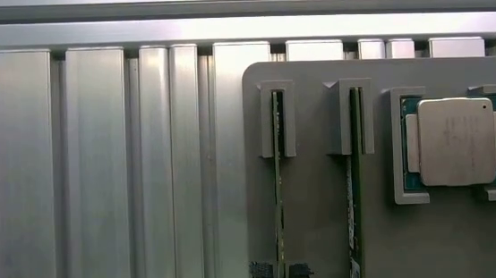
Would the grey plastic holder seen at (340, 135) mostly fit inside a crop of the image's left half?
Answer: no
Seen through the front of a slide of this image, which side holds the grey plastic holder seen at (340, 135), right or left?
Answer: right
